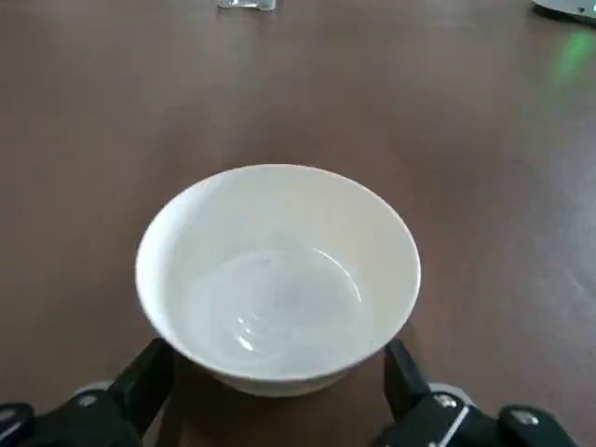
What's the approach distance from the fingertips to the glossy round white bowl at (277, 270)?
1.7 inches.
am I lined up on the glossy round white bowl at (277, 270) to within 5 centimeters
Yes.
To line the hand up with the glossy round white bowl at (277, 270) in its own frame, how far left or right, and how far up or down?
0.2 inches left / 0.9 inches up.
